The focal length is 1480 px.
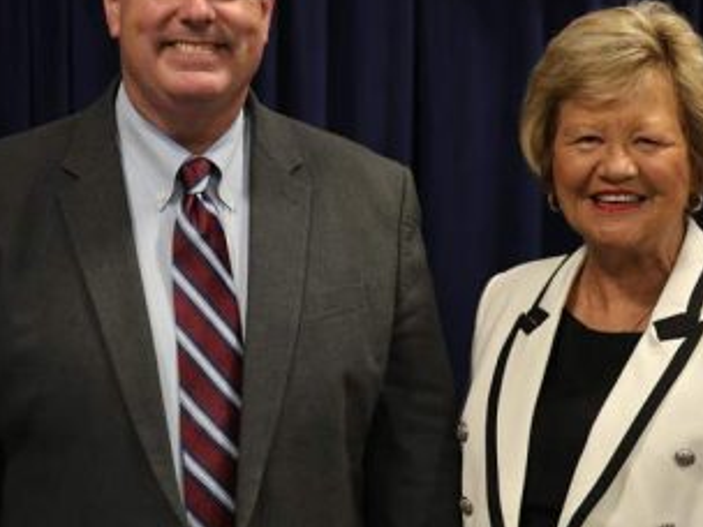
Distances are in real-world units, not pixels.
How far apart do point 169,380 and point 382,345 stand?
0.93ft

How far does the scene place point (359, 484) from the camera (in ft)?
6.30

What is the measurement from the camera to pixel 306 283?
185cm

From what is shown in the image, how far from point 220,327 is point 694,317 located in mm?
578

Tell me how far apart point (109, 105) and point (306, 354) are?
0.41m

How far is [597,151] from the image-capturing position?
1.85 metres

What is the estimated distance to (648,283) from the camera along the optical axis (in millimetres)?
1918

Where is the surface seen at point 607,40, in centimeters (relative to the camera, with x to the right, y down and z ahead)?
(32, -28, 184)

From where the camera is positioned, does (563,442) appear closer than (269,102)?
Yes

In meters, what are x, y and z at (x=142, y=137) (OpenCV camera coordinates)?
(-0.26, -0.16, 1.86)

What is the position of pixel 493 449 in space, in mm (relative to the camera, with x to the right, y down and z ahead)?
(179, 235, 1876)

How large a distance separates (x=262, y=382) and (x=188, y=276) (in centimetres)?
16

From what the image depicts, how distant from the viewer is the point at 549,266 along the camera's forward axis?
202 cm

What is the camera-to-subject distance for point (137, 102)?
1861 millimetres

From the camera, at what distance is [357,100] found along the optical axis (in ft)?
8.52

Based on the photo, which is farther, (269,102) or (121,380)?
(269,102)

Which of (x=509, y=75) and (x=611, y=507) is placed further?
(x=509, y=75)

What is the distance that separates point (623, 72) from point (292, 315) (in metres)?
0.50

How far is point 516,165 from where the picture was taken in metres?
2.66

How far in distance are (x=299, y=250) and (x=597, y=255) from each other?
0.39 metres

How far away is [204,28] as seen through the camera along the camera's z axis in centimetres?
178
